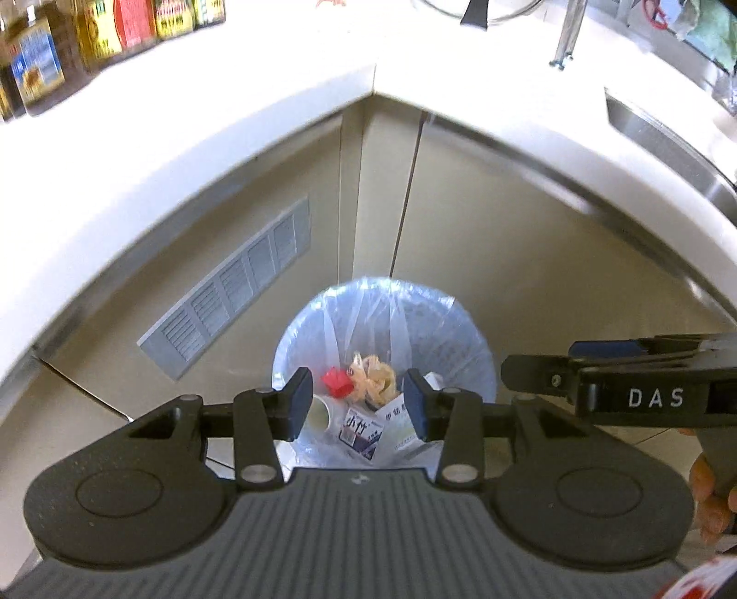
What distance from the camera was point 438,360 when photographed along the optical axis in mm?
436

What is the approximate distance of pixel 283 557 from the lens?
0.040 meters

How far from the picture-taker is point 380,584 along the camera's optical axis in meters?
0.035

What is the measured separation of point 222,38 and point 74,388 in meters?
0.454

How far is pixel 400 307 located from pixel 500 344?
0.569 ft

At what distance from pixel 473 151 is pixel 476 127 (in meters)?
0.040

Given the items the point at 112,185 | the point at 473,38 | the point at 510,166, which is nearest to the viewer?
the point at 112,185

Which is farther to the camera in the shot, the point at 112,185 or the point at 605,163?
the point at 605,163

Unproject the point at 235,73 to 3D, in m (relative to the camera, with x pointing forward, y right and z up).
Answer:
(0.249, -0.111, 0.198)

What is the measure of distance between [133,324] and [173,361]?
0.258 feet

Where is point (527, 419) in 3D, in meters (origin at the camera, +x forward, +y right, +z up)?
(0.078, 0.044, -0.033)

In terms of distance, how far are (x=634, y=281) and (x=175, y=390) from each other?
0.491 meters

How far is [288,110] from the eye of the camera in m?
0.229

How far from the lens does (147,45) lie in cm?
34.4

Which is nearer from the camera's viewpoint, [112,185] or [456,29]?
[112,185]

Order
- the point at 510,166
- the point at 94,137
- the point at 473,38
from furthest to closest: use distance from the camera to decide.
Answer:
the point at 473,38
the point at 510,166
the point at 94,137

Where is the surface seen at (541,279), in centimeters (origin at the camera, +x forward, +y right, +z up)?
(35.4, 20.9, 1.5)

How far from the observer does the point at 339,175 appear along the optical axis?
15.04 inches

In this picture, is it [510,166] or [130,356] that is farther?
[510,166]

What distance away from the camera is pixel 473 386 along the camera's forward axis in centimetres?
37.9

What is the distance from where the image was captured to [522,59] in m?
0.378

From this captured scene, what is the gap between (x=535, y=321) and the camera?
39.8 centimetres

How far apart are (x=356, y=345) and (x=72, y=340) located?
35.1 centimetres
